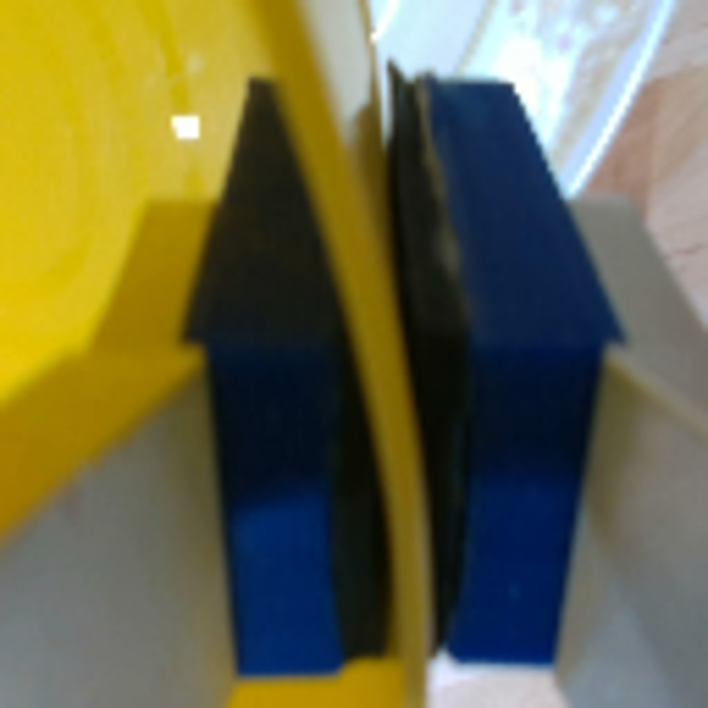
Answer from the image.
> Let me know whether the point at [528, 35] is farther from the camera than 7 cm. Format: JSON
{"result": true}
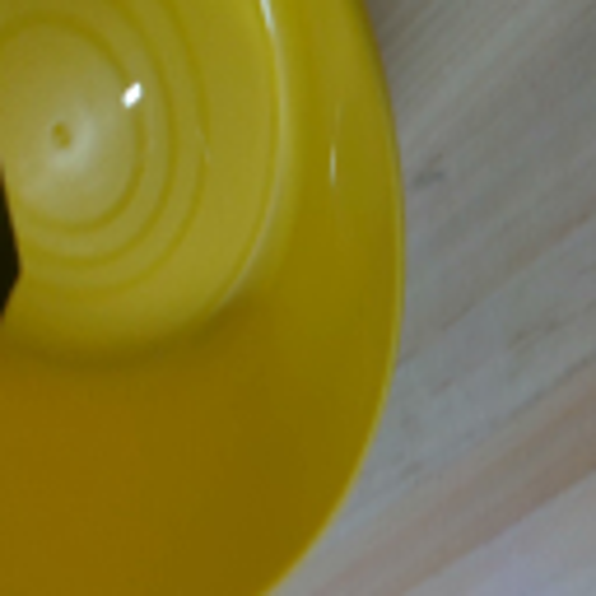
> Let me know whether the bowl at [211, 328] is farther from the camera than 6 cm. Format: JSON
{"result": true}
